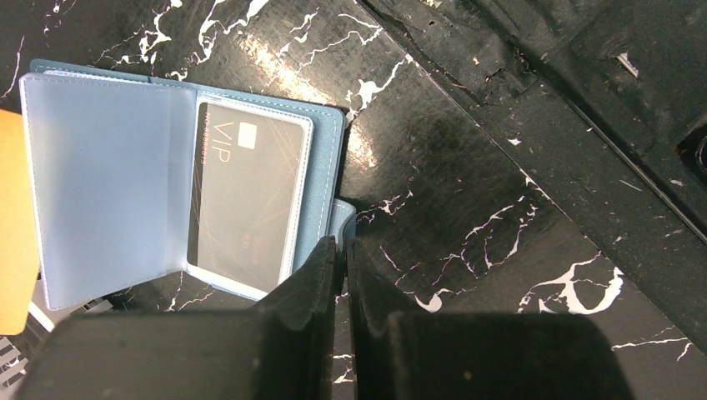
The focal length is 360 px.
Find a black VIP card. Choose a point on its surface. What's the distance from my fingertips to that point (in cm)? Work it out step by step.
Where the fingertips would meet: pixel (341, 246), depth ≈ 14.9 cm
Black VIP card: pixel (248, 170), depth ≈ 16.9 cm
Forward = object depth - fingertip depth = 16.9 - 14.9 = 2.0 cm
Right of the fingertips ≈ -4.4 cm
Down from the fingertips ≈ -3.3 cm
Distance = √(forward² + right² + down²) = √(2.0² + (-4.4)² + (-3.3)²) = 5.9 cm
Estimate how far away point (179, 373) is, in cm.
3.0
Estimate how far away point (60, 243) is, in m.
0.14
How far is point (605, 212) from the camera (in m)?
0.17
